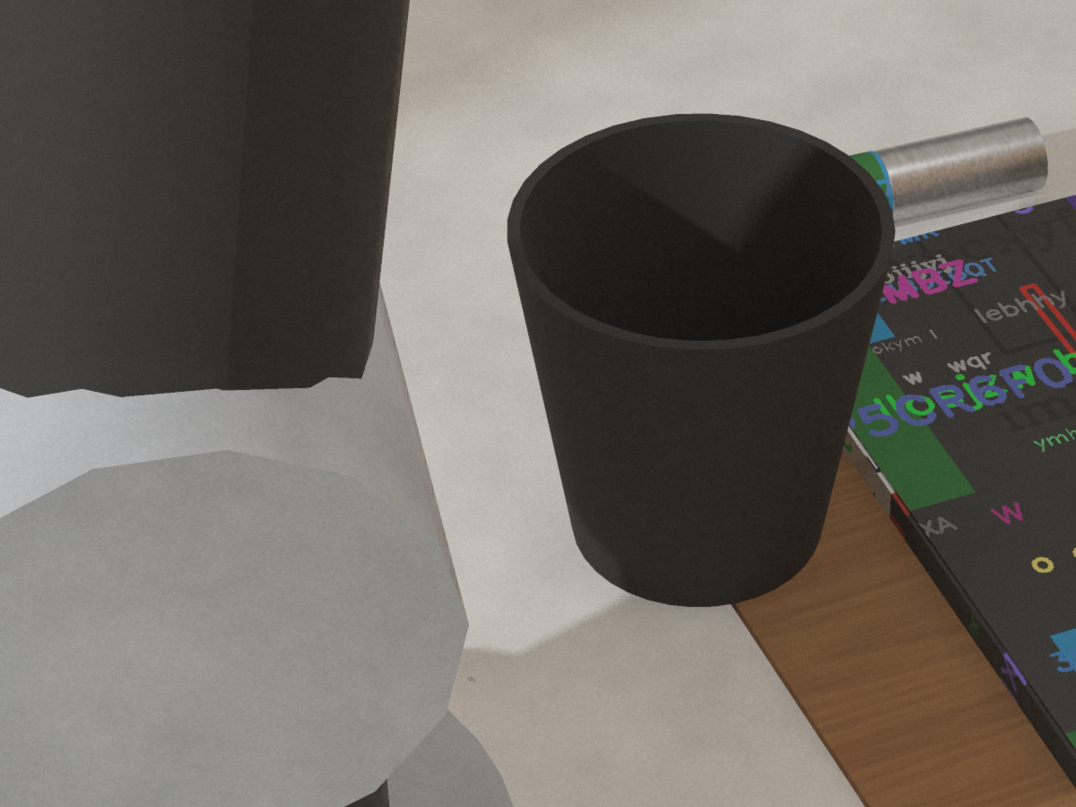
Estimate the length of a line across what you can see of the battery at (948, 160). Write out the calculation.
Physical span ≈ 2.1 cm
Opposite edges: (943, 134), (959, 207)
Span in the image = √((959 − 943)² + (207 − 134)²) = 75 px
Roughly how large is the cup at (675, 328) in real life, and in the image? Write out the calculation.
Physical span ≈ 11.6 cm
Opposite edges: (611, 583), (730, 115)
Span in the image = √((730 − 611)² + (583 − 115)²) = 483 px
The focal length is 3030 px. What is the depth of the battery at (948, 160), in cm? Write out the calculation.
Distance = focal length × physical span ÷ span in the image = 3030 × 2.1 ÷ 75 = 84.8 cm
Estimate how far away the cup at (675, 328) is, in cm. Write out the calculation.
Distance = focal length × physical span ÷ span in the image = 3030 × 11.6 ÷ 483 = 72.8 cm
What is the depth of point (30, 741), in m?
0.526
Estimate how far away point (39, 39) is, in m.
0.465
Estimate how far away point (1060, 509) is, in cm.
73.8
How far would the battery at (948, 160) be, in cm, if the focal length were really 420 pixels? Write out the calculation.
Distance = focal length × physical span ÷ span in the image = 420 × 2.1 ÷ 75 = 11.8 cm
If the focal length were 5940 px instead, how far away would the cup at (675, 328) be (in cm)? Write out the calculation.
Distance = focal length × physical span ÷ span in the image = 5940 × 11.6 ÷ 483 = 142.7 cm
